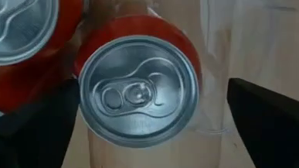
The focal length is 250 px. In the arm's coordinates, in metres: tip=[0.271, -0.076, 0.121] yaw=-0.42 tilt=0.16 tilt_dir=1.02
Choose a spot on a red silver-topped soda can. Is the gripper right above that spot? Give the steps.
Red silver-topped soda can: at (140, 89)
Where the gripper would land: (150, 89)
Error right in the image ≈ -0.004 m
Error up in the image ≈ 0.000 m
Image right, in the arm's axes = (cos(yaw), sin(yaw)) = (cos(-0.42), sin(-0.42)) = (0.913, -0.408)
Image up, in the arm's axes = (-sin(yaw), cos(yaw)) = (0.408, 0.913)
Move = error right · image right + error up · image up = -0.004 · (0.913, -0.408) + 0.000 · (0.408, 0.913) = (-0.004, 0.002) m
New position = tip + move = (0.271, -0.076) + (-0.004, 0.002) = (0.267, -0.074) m
Distance to move = √((-0.004)² + 0.002²) = 0.004 m
Lined up (within 0.02 m)? 0.004 < 0.02, so yes
